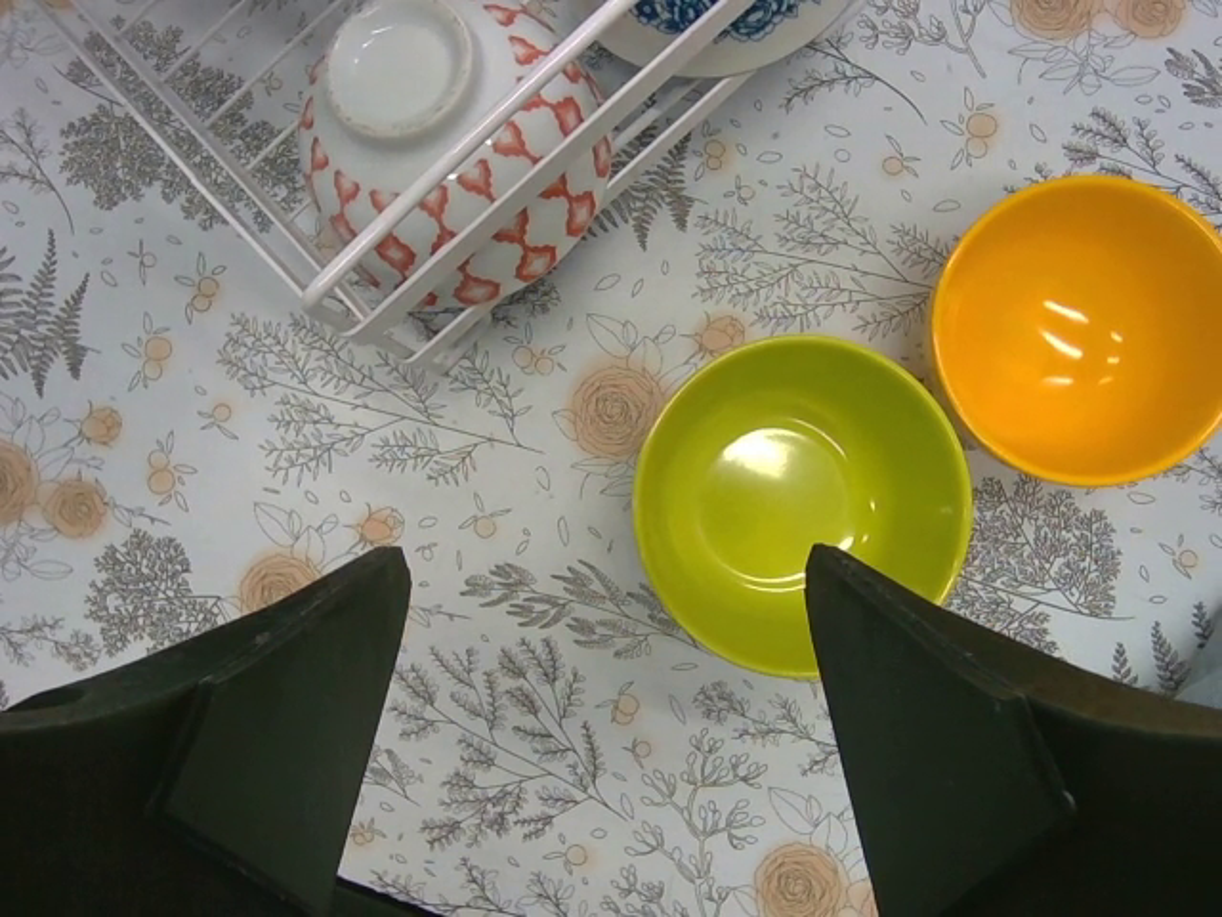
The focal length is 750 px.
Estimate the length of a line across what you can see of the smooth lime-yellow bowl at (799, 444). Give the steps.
Physical span: about 11.1 cm
Edges: (654, 585), (940, 412)
Span in the image = sqrt((940 - 654)^2 + (585 - 412)^2) = 334 px
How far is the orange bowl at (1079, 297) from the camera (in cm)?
26.7
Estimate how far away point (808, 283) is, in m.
0.327
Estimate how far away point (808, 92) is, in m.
0.330
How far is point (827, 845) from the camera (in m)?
0.320
